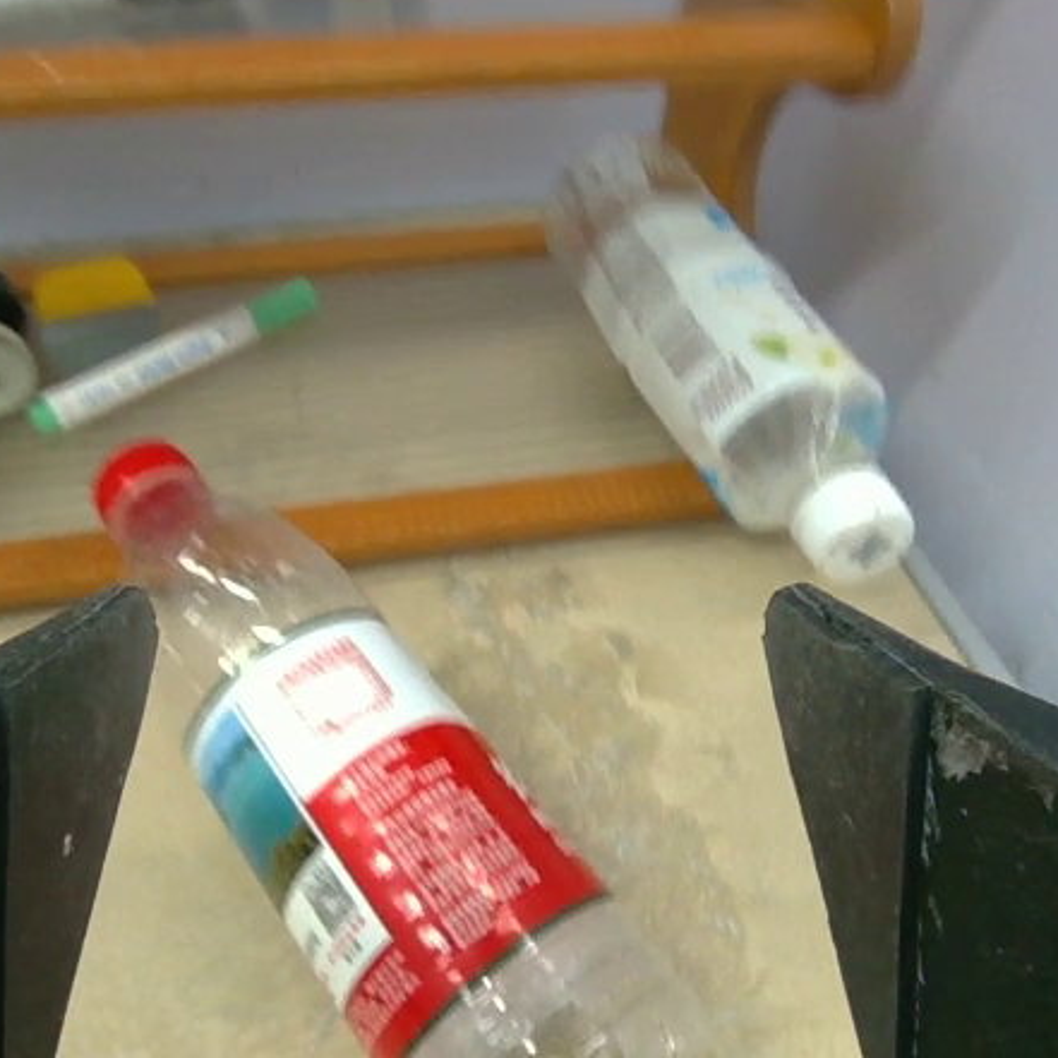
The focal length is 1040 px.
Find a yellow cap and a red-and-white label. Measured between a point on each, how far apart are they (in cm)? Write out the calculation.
Yellow cap: pixel (85, 289), depth ≈ 39.8 cm
Red-and-white label: pixel (416, 867), depth ≈ 21.2 cm
Difference across the image ≈ 20.7 cm
Depth difference = 39.8 − 21.2 = 18.6 cm
Distance = √(difference across the image² + depth difference²) = √(20.7² + 18.6²) = 27.8 cm
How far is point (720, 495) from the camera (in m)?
0.325
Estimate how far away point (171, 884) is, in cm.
27.3
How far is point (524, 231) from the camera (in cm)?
48.0
